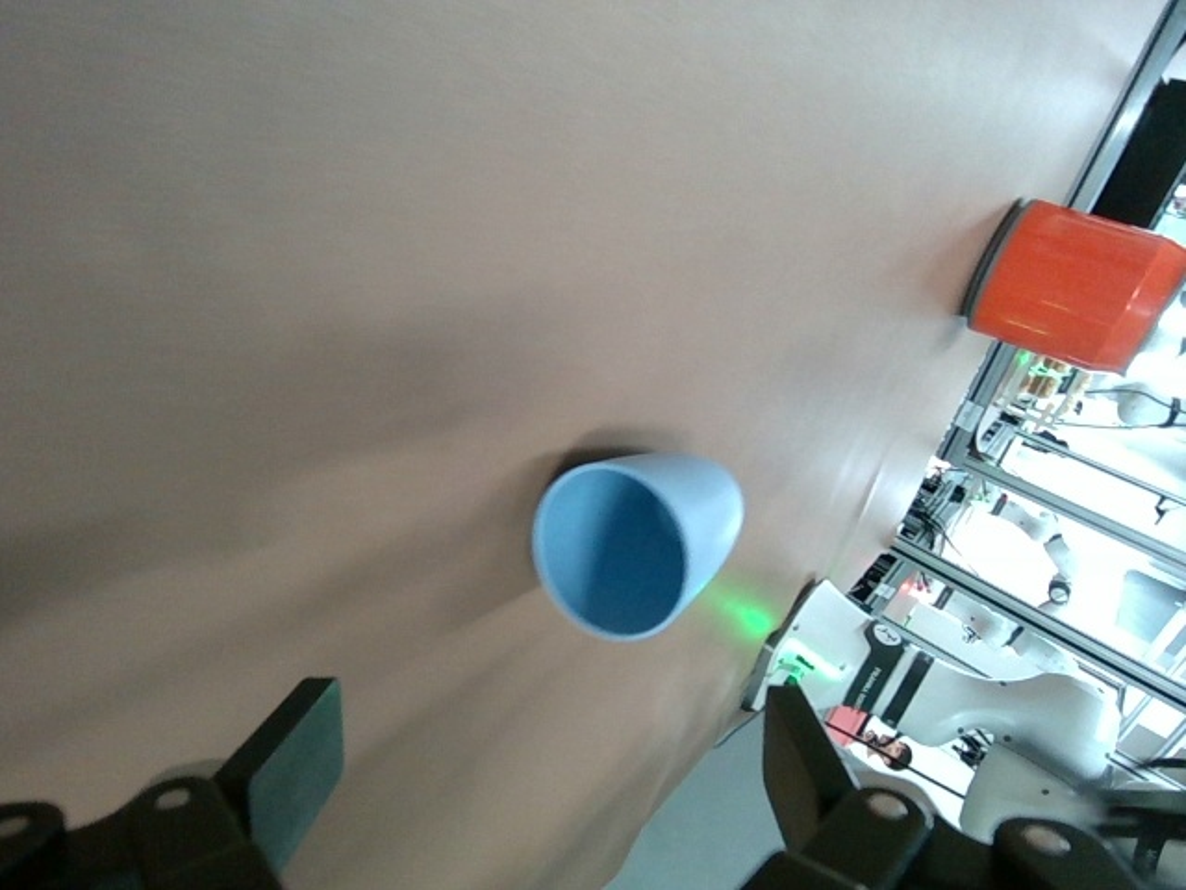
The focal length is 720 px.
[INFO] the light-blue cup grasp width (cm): 9.9
